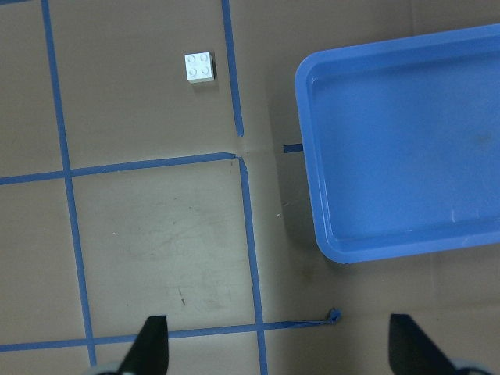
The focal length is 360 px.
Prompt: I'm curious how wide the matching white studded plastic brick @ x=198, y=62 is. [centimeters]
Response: 3

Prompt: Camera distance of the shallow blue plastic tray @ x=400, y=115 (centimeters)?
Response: 47

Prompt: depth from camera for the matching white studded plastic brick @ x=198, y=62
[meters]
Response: 0.46

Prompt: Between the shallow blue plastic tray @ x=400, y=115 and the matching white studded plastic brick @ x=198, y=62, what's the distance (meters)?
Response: 0.27

